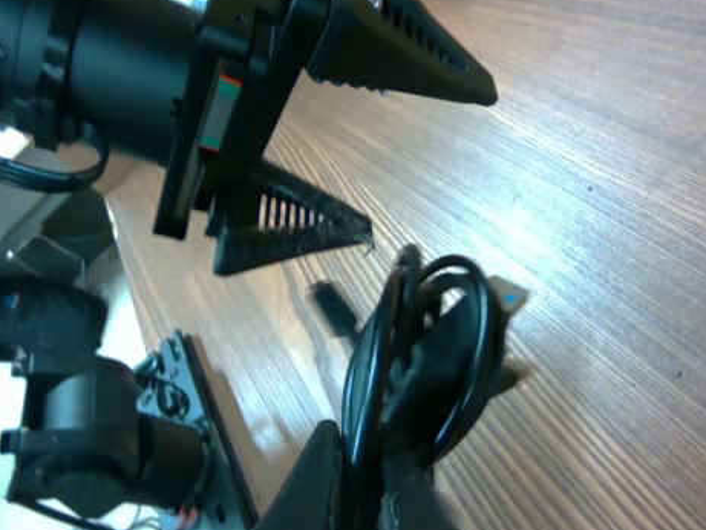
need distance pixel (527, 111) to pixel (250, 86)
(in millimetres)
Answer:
It's about 344 millimetres.
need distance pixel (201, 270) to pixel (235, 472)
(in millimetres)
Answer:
It's about 245 millimetres.
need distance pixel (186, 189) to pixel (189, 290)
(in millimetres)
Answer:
It's about 399 millimetres.
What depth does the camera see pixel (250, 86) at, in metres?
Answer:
Maybe 0.141 metres.
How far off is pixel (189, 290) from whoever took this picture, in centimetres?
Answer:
55.3 centimetres or so.
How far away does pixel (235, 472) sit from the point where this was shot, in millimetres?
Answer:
Roughly 387 millimetres from the viewpoint.
